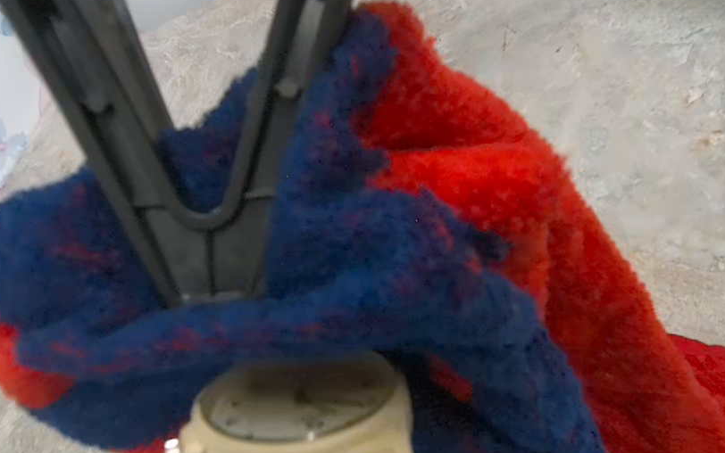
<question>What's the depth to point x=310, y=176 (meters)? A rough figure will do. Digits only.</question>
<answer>0.07</answer>
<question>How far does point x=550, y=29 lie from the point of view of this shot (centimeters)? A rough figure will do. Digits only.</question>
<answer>38</answer>
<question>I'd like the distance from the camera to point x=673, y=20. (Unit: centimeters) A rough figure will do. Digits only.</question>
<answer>34</answer>
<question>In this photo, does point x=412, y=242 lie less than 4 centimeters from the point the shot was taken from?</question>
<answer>No.</answer>
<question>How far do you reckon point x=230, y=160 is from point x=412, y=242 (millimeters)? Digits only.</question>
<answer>31</answer>
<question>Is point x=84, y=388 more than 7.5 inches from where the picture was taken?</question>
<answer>No.</answer>
